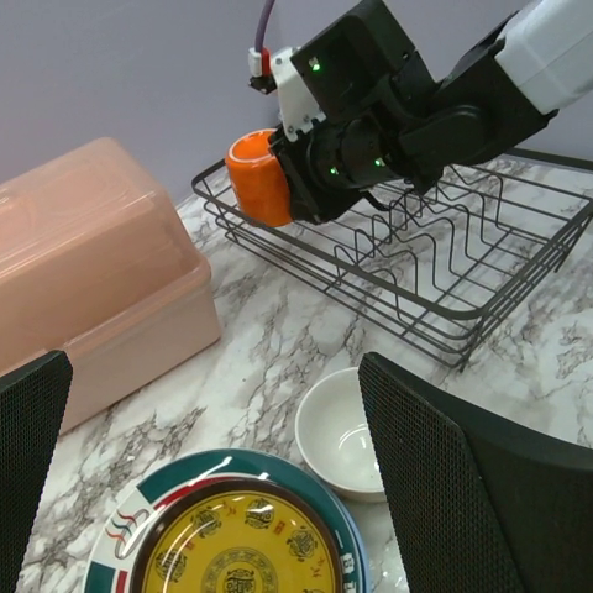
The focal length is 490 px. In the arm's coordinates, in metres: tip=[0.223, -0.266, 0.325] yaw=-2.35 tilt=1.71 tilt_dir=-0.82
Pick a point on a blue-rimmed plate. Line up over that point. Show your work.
Blue-rimmed plate: pixel (116, 546)
Going straight down, the gripper lands: below the image
Error right in the image ≈ -0.152 m
Error up in the image ≈ 0.053 m
Image right, in the arm's axes = (cos(yaw), sin(yaw)) = (cos(-2.35), sin(-2.35)) = (-0.703, -0.711)
Image up, in the arm's axes = (-sin(yaw), cos(yaw)) = (0.711, -0.703)
Move = error right * image right + error up * image up = -0.152 * (-0.703, -0.711) + 0.053 * (0.711, -0.703) = (0.145, 0.071) m
Goal = tip + move = (0.223, -0.266) + (0.145, 0.071) = (0.368, -0.195) m
Length of the move = sqrt(0.145^2 + 0.071^2) = 0.161 m
Lined up before moving (within 0.02 m)? 0.161 >= 0.02, so no
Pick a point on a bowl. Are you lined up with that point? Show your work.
Bowl: pixel (334, 437)
Going straight down, the gripper lands: below the image
Error right in the image ≈ 0.026 m
Error up in the image ≈ 0.155 m
Image right, in the arm's axes = (cos(yaw), sin(yaw)) = (cos(-2.35), sin(-2.35)) = (-0.703, -0.711)
Image up, in the arm's axes = (-sin(yaw), cos(yaw)) = (0.711, -0.703)
Move = error right * image right + error up * image up = 0.026 * (-0.703, -0.711) + 0.155 * (0.711, -0.703) = (0.092, -0.127) m
Goal = tip + move = (0.223, -0.266) + (0.092, -0.127) = (0.315, -0.393) m
Length of the move = sqrt(0.092^2 + (-0.127)^2) = 0.157 m
Lined up (within 0.02 m)? 0.157 >= 0.02, so no
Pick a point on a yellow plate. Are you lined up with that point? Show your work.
Yellow plate: pixel (237, 536)
Going straight down, the gripper lands: below the image
Error right in the image ≈ -0.059 m
Error up in the image ≈ 0.058 m
Image right, in the arm's axes = (cos(yaw), sin(yaw)) = (cos(-2.35), sin(-2.35)) = (-0.703, -0.711)
Image up, in the arm's axes = (-sin(yaw), cos(yaw)) = (0.711, -0.703)
Move = error right * image right + error up * image up = -0.059 * (-0.703, -0.711) + 0.058 * (0.711, -0.703) = (0.083, 0.001) m
Goal = tip + move = (0.223, -0.266) + (0.083, 0.001) = (0.306, -0.265) m
Length of the move = sqrt(0.083^2 + 0.001^2) = 0.083 m
Lined up (within 0.02 m)? 0.083 >= 0.02, so no
